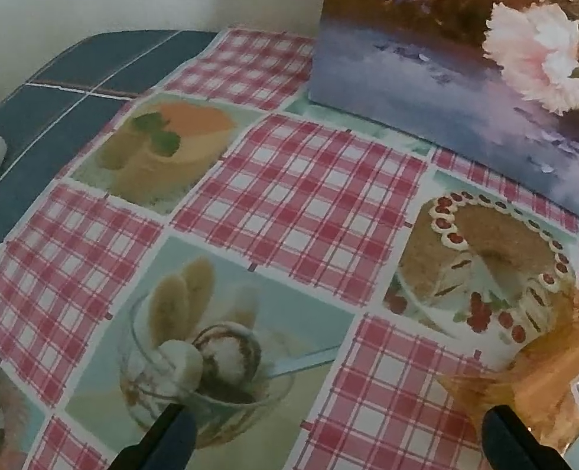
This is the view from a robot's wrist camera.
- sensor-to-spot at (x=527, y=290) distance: 173 mm
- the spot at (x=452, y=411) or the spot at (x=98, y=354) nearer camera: the spot at (x=452, y=411)
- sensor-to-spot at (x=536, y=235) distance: 195 mm
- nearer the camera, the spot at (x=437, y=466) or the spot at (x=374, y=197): the spot at (x=437, y=466)
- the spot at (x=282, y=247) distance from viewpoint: 195 mm
